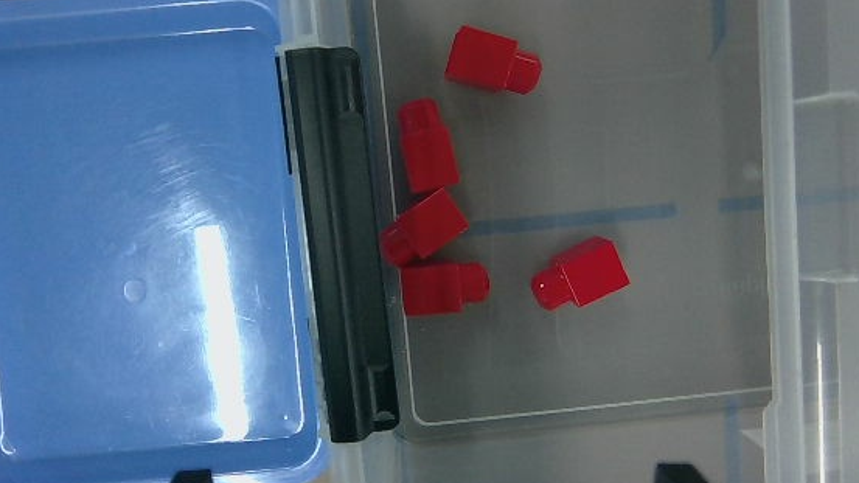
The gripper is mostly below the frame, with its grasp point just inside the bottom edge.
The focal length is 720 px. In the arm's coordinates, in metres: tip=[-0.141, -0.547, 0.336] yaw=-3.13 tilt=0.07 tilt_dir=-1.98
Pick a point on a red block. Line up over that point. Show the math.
Red block: at (584, 274)
Where the gripper would land: (393, 328)
Gap right in the picture ≈ 0.129 m
Gap up in the picture ≈ 0.007 m
Picture right, in the arm's axes = (cos(yaw), sin(yaw)) = (cos(-3.13), sin(-3.13)) = (-1.000, -0.012)
Picture up, in the arm's axes = (-sin(yaw), cos(yaw)) = (0.012, -1.000)
Move = gap right × picture right + gap up × picture up = 0.129 × (-1.000, -0.012) + 0.007 × (0.012, -1.000) = (-0.129, -0.009) m
Goal = tip + move = (-0.141, -0.547) + (-0.129, -0.009) = (-0.270, -0.556) m
Length of the move = √((-0.129)² + (-0.009)²) = 0.129 m
Lined up before moving (within 0.02 m)? 0.129 ≥ 0.02, so no
